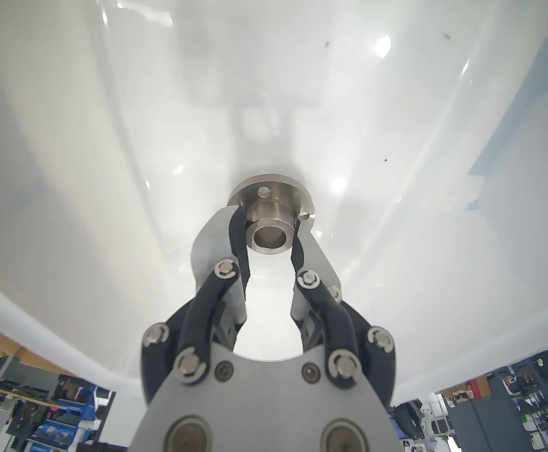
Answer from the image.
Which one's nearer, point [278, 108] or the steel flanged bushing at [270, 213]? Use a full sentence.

Between point [278, 108] and the steel flanged bushing at [270, 213], the lens is nearest to point [278, 108].

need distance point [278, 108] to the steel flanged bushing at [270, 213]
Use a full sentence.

The actual distance between point [278, 108] and the steel flanged bushing at [270, 213] is close to 5.8 cm.

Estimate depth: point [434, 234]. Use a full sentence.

The range from the camera to point [434, 234] is 15.8 cm.

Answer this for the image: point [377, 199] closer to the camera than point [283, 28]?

no

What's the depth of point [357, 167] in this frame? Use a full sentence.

The range from the camera to point [357, 167] is 12.4 cm.

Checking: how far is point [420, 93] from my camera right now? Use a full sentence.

Along the camera's viewing axis, point [420, 93] is 9.6 cm out.

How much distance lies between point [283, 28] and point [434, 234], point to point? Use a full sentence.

The Euclidean distance from point [283, 28] to point [434, 234] measures 17.3 cm.

